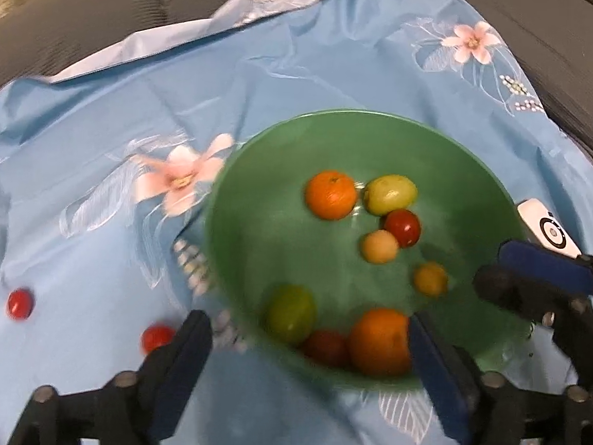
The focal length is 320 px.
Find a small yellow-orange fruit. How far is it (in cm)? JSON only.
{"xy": [430, 279], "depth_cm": 22.3}
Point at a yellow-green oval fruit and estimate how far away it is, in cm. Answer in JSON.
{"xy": [390, 194], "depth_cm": 25.1}
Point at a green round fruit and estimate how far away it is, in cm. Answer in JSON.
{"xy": [291, 313], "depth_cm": 19.0}
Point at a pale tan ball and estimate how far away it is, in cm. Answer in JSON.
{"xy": [380, 246], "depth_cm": 23.1}
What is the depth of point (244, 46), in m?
0.435
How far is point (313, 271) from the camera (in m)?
0.238
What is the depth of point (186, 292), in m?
0.211
